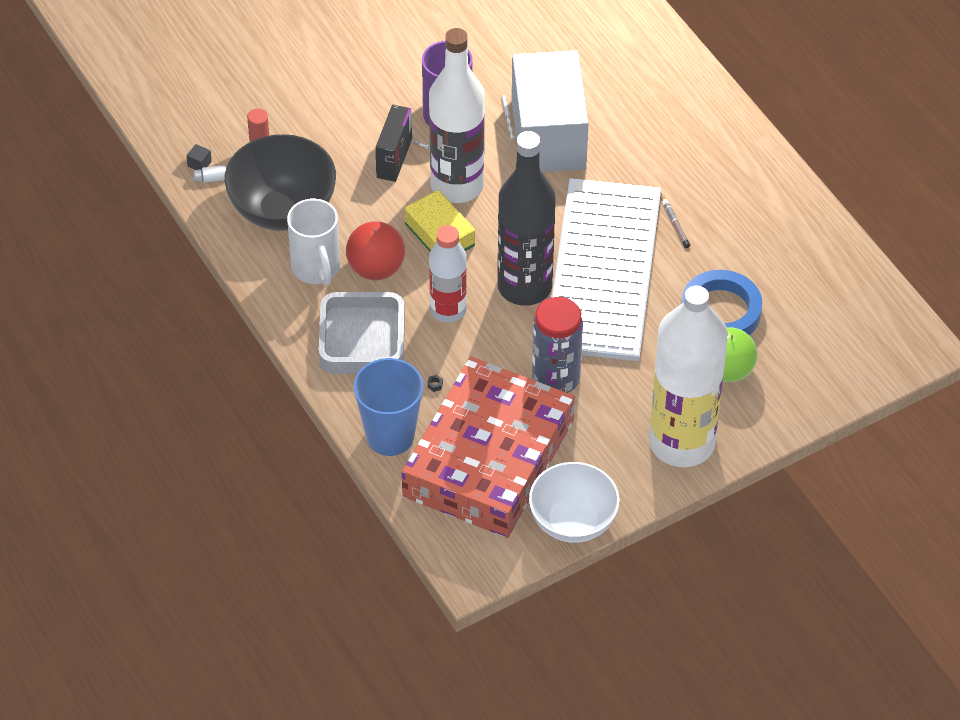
How far away does the jar @ <557, 344> sit from the point where this was shot?
=> roughly 3.84 m
i need the depth for the box @ <393, 143>
=> roughly 4.11 m
Find the depth of the sponge @ <435, 217>.
=> roughly 4.07 m
What distance separates the pencil @ <675, 222> from the camera?
=> roughly 4.10 m
If you measured from the camera, would the point at <640, 554> or the point at <537, 241> be closer?
=> the point at <537, 241>
Depth estimate for the point at <483, 493>, please.
=> roughly 3.77 m
